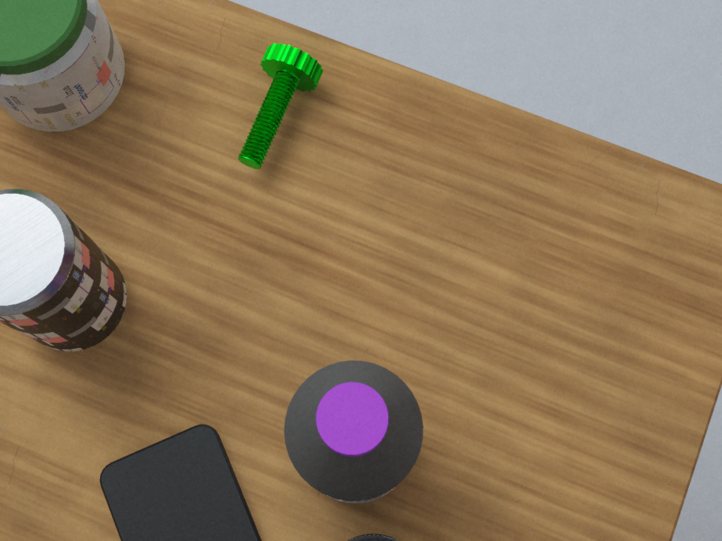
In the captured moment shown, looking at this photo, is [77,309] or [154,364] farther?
[154,364]

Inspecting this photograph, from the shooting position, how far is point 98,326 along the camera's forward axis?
1.903 feet

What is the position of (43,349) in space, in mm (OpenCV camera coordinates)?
(-194, 49, 609)

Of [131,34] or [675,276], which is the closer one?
[675,276]

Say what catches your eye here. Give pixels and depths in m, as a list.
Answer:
- can [55, 276]: 0.495 m

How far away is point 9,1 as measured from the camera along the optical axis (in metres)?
0.559

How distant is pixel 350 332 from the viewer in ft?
2.006

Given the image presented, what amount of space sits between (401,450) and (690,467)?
0.751 feet

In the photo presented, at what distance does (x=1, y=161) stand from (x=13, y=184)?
0.018m

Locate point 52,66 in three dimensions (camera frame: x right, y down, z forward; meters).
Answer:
(-0.176, -0.116, 0.567)

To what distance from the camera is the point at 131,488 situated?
582mm

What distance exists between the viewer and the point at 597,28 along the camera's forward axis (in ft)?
4.884

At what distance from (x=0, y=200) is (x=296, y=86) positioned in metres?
0.208

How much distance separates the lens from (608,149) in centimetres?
63.9

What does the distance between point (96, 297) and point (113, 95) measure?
6.07 inches

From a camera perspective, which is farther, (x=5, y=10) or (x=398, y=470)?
(x=5, y=10)

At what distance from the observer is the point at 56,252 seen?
498 mm

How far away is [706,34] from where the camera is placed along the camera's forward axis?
1485mm
